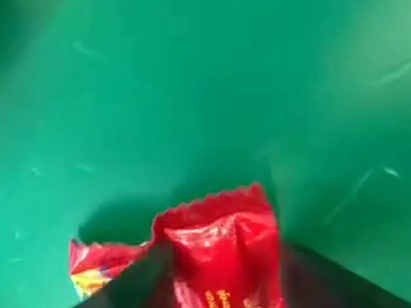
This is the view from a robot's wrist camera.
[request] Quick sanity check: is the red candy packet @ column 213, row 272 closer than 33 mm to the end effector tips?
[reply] Yes
